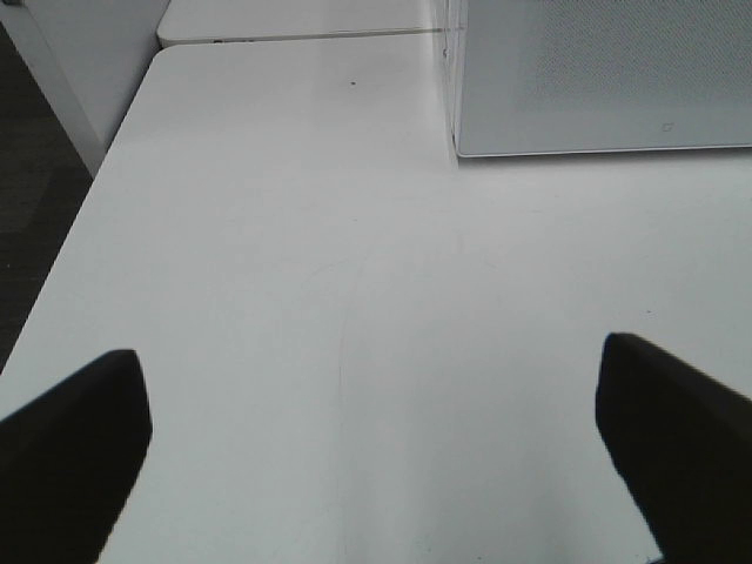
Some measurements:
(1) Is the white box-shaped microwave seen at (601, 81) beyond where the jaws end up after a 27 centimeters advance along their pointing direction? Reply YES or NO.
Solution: YES
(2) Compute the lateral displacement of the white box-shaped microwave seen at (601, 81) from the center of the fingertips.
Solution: 186 millimeters to the right
